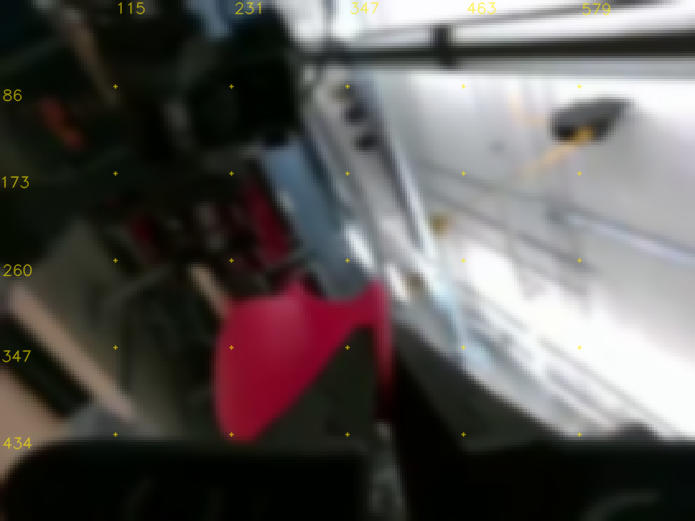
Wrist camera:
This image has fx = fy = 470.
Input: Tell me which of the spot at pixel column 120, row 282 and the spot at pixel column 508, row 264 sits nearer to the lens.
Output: spot at pixel column 120, row 282
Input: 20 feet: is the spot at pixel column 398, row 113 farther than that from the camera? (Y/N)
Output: N
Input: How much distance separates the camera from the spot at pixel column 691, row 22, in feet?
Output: 3.7
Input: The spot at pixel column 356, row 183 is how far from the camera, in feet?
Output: 16.7
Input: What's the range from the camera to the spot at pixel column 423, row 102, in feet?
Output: 12.9
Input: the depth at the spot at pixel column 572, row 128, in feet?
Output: 7.8
